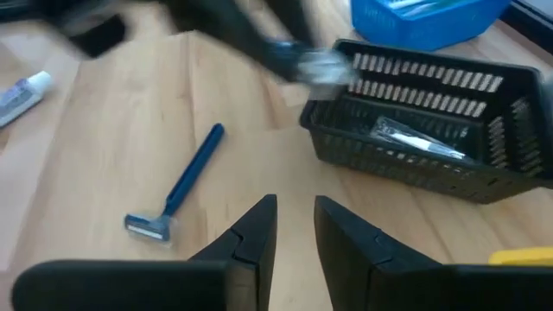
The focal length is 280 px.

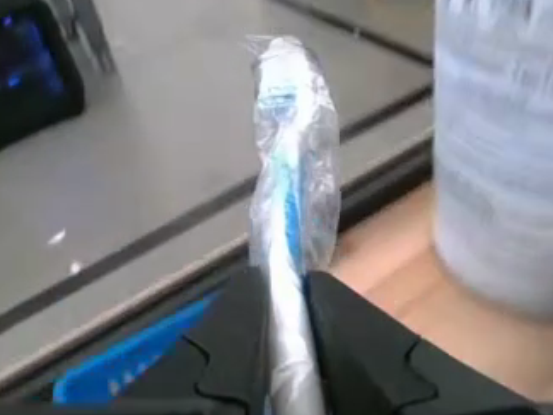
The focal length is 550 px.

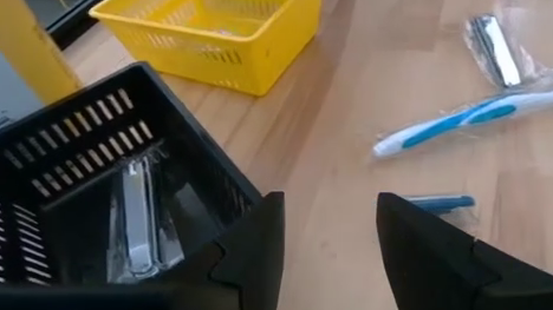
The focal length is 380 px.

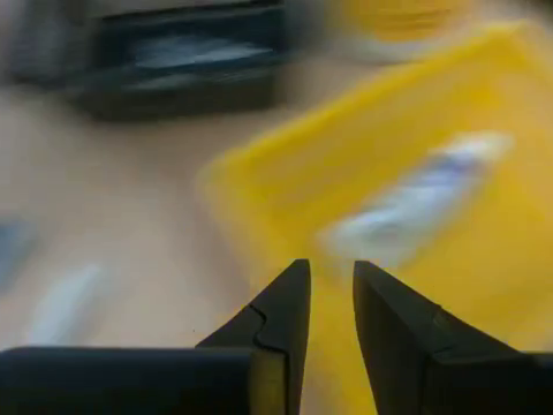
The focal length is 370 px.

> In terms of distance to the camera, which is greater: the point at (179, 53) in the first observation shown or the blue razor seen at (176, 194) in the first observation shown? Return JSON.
{"result": "point at (179, 53) in the first observation shown"}
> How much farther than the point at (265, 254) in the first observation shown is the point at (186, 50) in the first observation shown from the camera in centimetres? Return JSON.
{"result_cm": 28}
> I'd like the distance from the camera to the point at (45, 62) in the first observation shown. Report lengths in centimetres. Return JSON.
{"result_cm": 36}
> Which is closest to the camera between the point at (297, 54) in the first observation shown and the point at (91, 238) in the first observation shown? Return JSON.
{"result": "point at (297, 54) in the first observation shown"}
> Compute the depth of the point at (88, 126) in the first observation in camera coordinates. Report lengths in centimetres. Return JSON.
{"result_cm": 28}
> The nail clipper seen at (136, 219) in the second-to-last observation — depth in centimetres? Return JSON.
{"result_cm": 21}
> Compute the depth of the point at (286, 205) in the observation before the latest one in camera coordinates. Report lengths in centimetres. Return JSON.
{"result_cm": 21}
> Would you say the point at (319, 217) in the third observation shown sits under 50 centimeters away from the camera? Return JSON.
{"result": true}
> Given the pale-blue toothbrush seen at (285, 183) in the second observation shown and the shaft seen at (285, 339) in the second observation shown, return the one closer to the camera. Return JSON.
{"result": "shaft"}
